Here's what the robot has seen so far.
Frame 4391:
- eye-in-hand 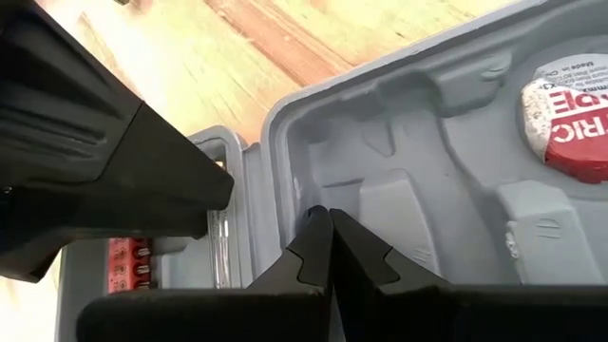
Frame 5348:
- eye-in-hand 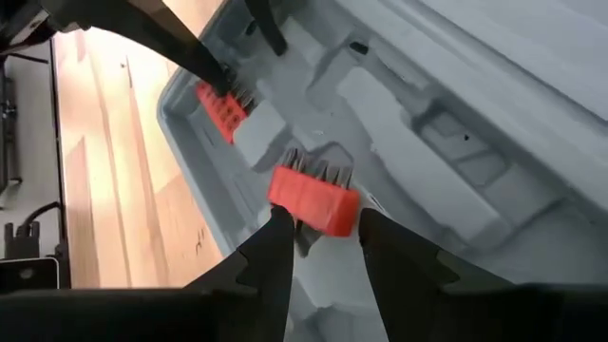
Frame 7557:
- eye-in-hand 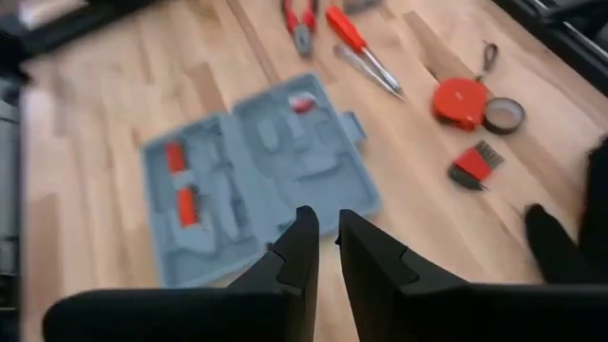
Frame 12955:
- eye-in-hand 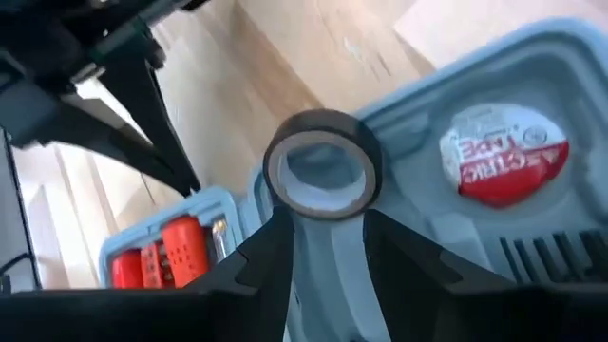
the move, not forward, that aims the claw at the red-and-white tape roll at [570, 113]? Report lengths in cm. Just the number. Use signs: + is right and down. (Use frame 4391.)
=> 6.6, -4.1
